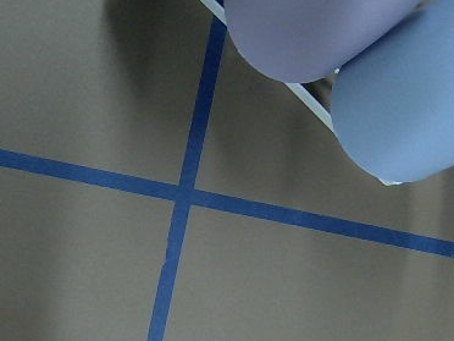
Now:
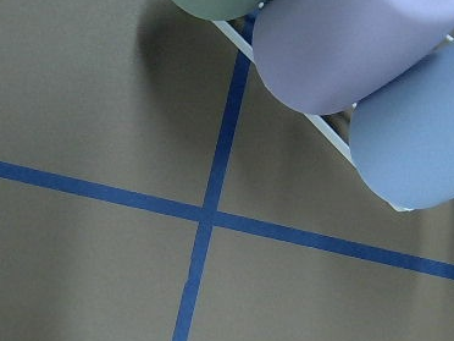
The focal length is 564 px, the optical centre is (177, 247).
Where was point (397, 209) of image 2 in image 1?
[385, 183]
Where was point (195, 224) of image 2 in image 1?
[172, 203]
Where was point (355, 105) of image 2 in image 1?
[337, 71]
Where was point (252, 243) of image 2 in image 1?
[232, 223]
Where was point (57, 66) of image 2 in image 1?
[20, 37]
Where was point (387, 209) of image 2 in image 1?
[374, 183]
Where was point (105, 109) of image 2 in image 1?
[73, 82]
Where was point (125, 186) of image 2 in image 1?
[96, 165]
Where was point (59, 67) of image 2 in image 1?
[21, 39]
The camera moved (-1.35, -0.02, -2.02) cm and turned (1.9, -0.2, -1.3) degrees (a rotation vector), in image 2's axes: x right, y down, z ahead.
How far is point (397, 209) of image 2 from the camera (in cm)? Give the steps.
Same point in image 1: (385, 183)
Lens distortion: small
Corrected for the turn = (385, 183) rotated by (-1.9, 0.2, 1.3) degrees = (388, 207)
Parallax in x = 388 − 397 = -9 px, too small to triangulate
Estimated depth ≈ 38.3 cm
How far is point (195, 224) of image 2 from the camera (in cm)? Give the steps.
Same point in image 1: (172, 203)
Lens distortion: small
Corrected for the turn = (172, 203) rotated by (-1.9, 0.2, 1.3) degrees = (175, 222)
Parallax in x = 175 − 195 = -20 px
Pixels from centre = 175 − 177 = -2 px
Depth = (focal length × move right − pixels from centre × move ahead) / parallax = (564 × (-1.35) − (-2) × (-2.02)) / (-20) = (-761.4 − 4.04) / (-20) = -765.44 / (-20) = 38.3 cm
